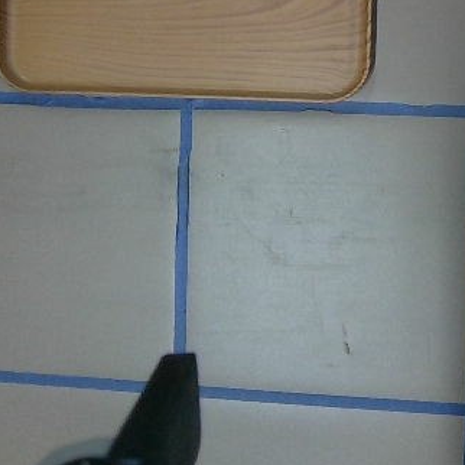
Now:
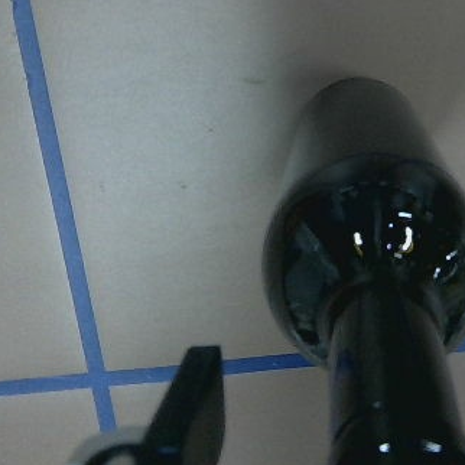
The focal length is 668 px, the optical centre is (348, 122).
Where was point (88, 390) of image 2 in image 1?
[463, 418]
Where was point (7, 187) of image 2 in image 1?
[445, 258]
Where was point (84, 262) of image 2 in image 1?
out of view
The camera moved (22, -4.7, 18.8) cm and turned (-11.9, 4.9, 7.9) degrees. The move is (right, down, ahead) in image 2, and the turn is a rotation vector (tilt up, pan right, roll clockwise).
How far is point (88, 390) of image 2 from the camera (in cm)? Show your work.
In image 1: (463, 418)
Lens distortion: small
With the camera's turn undone = (463, 418) rotated by (11.9, -4.9, -7.9) degrees = (427, 249)
Disparity in x = 427 - 88 = 339 px
Pixels from centre = 427 - 348 = 79 px
Depth = (focal length * move right - pixels from centre * move ahead) / disparity = (668 * 22 - 79 * 18.8) / 339 = (14696 - 1485.2) / 339 = 13210.8 / 339 = 39.0 cm
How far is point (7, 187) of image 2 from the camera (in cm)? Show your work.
In image 1: (445, 258)
Lens distortion: small
With the camera's turn undone = (445, 258) rotated by (11.9, -4.9, -7.9) degrees = (394, 107)
Disparity in x = 394 - 7 = 387 px
Pixels from centre = 394 - 348 = 46 px
Depth = (focal length * move right - pixels from centre * move ahead) / disparity = (668 * 22 - 46 * 18.8) / 387 = (14696 - 864.8) / 387 = 13831.2 / 387 = 35.7 cm
